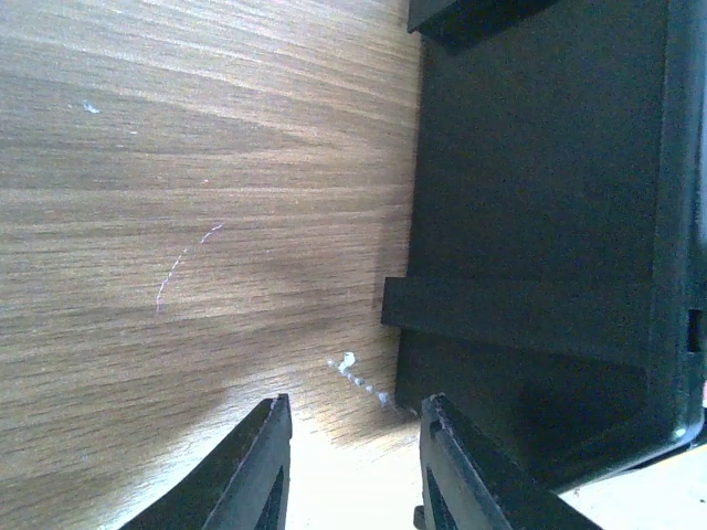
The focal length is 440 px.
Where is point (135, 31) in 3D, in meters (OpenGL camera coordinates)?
(-0.047, 0.052, -0.093)

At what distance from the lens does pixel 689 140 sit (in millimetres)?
72

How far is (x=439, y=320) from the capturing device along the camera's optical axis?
11.0 centimetres

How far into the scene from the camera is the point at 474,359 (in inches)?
4.18

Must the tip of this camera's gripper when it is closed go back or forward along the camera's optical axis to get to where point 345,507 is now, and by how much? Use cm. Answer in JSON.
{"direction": "forward", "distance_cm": 2.9}

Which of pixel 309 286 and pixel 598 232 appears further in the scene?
pixel 309 286

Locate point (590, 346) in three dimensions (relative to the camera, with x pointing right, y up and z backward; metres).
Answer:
(0.043, -0.014, -0.078)

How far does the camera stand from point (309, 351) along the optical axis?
0.118m

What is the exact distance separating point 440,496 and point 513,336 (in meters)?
0.035

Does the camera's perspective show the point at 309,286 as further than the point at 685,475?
No

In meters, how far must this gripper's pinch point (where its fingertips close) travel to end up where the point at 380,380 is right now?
0.038

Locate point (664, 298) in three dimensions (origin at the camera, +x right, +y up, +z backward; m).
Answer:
(0.052, -0.005, -0.071)

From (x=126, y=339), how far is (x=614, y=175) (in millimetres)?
103

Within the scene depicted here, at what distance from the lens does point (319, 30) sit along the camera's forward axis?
12.0 centimetres

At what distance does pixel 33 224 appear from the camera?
0.083 meters

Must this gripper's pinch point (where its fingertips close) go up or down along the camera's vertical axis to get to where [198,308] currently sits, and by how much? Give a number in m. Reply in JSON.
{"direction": "up", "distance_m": 0.025}

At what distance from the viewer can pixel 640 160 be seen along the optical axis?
77mm

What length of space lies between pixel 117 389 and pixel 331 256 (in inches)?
2.41

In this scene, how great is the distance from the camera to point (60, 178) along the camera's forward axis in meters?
0.085

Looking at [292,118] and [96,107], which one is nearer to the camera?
[96,107]

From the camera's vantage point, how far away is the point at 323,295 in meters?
0.120

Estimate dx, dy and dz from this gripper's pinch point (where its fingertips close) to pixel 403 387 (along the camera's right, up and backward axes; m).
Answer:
(0.015, -0.001, -0.036)

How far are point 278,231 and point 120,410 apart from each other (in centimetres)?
5.4

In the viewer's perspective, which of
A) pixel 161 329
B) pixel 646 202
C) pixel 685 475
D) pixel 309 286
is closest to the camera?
pixel 646 202

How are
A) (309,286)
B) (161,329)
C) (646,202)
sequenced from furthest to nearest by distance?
(309,286) > (161,329) > (646,202)
